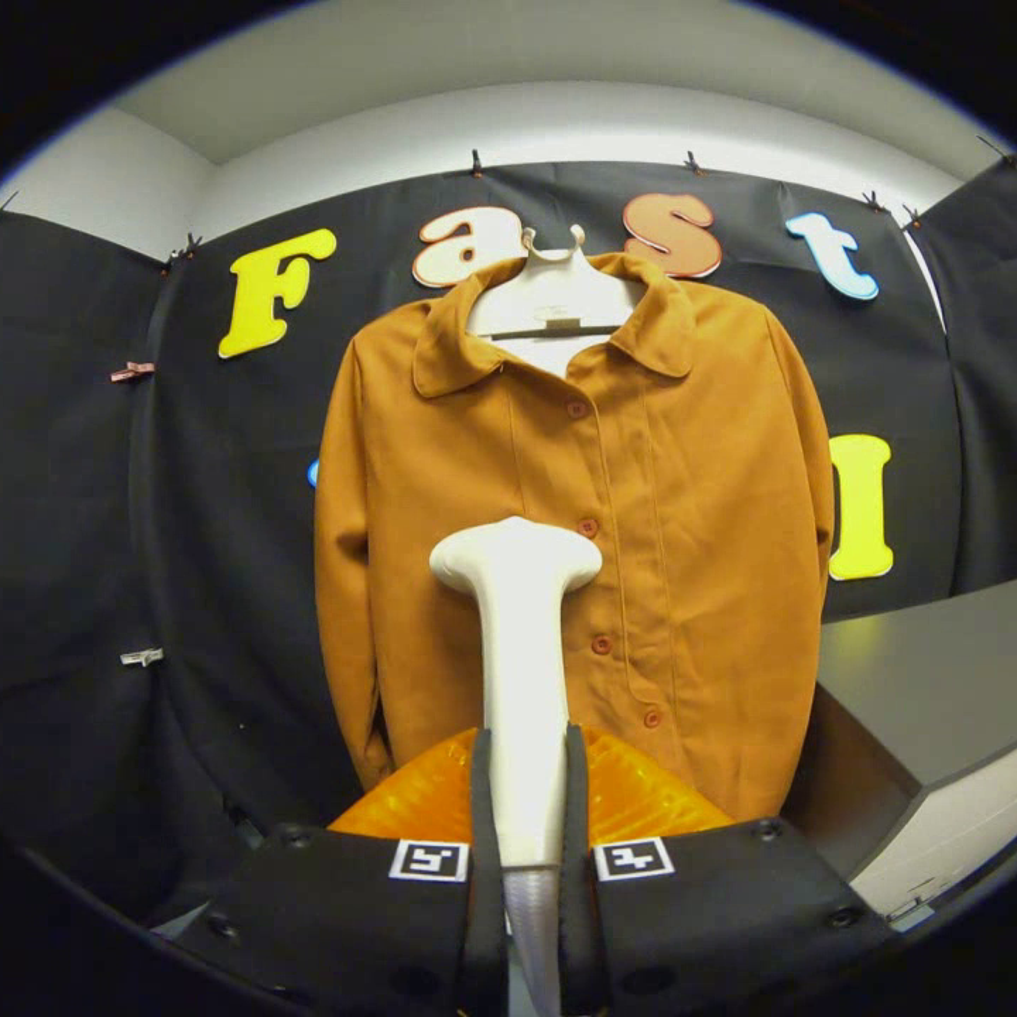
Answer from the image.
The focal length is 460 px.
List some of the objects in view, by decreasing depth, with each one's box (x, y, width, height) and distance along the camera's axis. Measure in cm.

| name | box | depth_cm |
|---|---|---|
| yellow letter | [829, 434, 65, 147] | 73.5 |
| yellow letter | [218, 229, 118, 130] | 72.3 |
| yellow letter | [412, 206, 113, 82] | 71.6 |
| blue letter | [785, 212, 94, 89] | 65.3 |
| white mannequin | [466, 225, 180, 152] | 34.8 |
| orange button-up shirt | [315, 253, 520, 568] | 32.4 |

